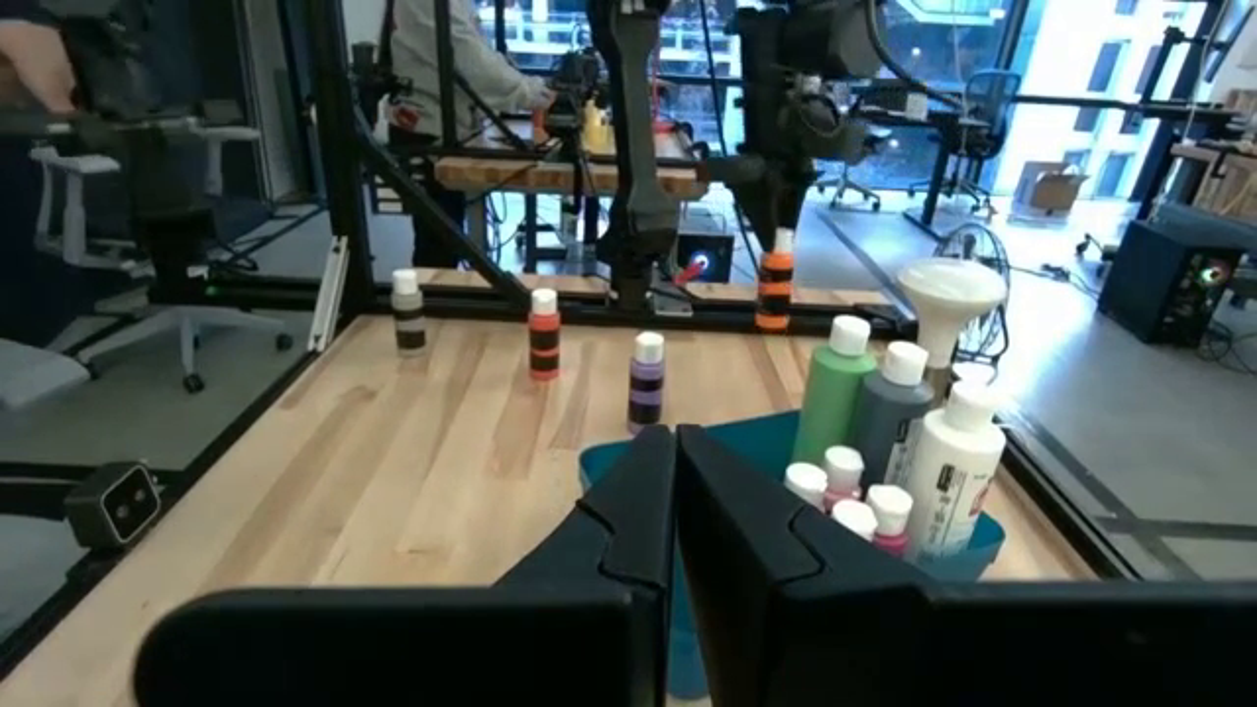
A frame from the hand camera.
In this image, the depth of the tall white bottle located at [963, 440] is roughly 39.2 cm.
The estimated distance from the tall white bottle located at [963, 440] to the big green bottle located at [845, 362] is 10.9 cm.
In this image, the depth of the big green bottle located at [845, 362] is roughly 48.0 cm.
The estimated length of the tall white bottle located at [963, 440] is 11.4 cm.
